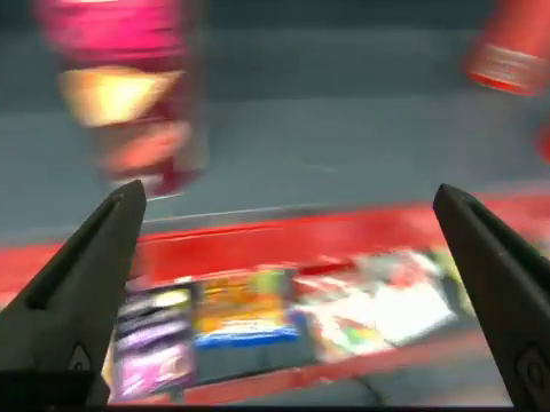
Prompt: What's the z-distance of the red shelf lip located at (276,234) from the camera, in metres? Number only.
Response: 0.269

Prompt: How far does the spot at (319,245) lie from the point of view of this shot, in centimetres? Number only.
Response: 28.2

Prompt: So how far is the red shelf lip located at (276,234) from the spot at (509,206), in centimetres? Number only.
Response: 19.8

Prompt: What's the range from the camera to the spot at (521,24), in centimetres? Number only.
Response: 38.0

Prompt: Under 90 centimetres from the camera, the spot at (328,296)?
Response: Yes

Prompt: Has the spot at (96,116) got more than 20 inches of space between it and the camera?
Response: No

